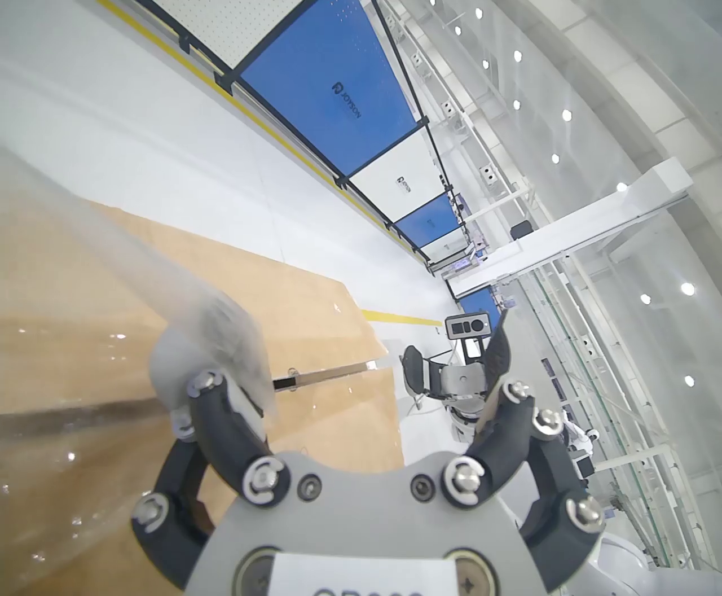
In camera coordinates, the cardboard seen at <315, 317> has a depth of 0.26 m.
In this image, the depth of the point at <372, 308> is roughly 2.46 m.
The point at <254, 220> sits 1.51 m from the camera.
